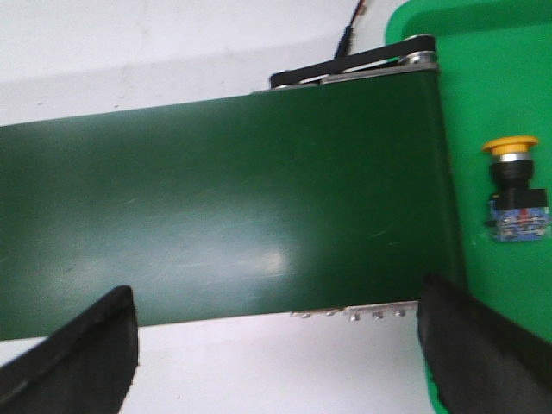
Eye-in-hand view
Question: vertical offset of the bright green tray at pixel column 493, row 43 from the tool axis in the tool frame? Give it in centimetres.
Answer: Shift 6.5 centimeters up.

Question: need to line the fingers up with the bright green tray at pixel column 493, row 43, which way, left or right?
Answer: I'd say right.

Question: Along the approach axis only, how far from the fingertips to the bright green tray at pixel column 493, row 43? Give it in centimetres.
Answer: Looks like 28.2 centimeters.

